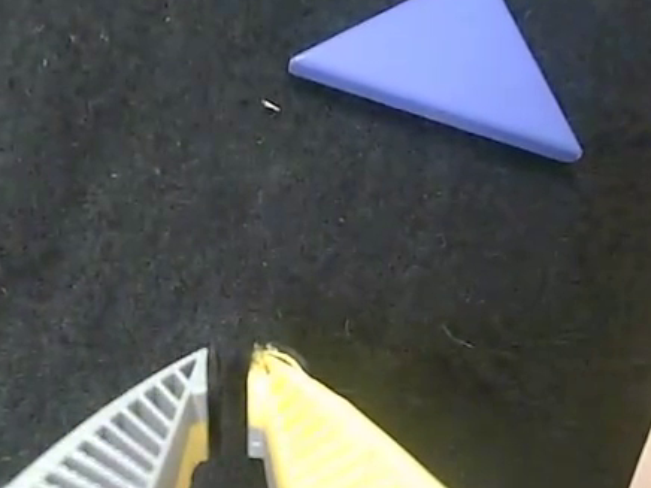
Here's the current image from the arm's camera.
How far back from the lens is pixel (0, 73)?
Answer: 0.146 m.
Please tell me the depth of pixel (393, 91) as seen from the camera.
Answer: 0.148 m.
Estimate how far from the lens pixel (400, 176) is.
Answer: 0.155 m.
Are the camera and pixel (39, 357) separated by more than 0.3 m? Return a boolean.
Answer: False
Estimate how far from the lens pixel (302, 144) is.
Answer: 0.153 m.
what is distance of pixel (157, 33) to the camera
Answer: 0.151 m.
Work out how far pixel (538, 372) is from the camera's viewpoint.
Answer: 0.155 m.
